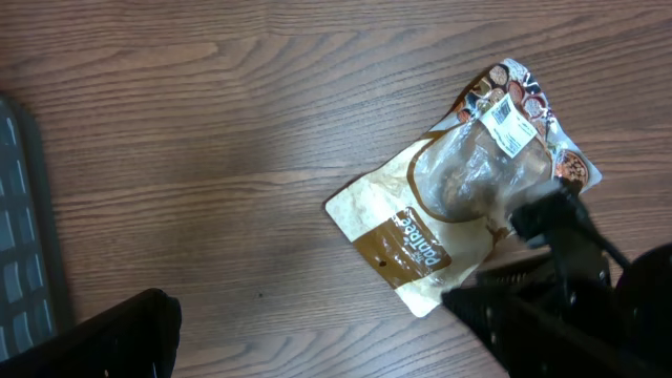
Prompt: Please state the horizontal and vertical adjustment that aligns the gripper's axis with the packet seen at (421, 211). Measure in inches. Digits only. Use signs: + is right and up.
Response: 3.1, -3.5

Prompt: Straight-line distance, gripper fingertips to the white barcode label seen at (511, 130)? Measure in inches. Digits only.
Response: 11.7

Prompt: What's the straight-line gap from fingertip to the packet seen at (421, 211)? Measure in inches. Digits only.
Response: 9.5

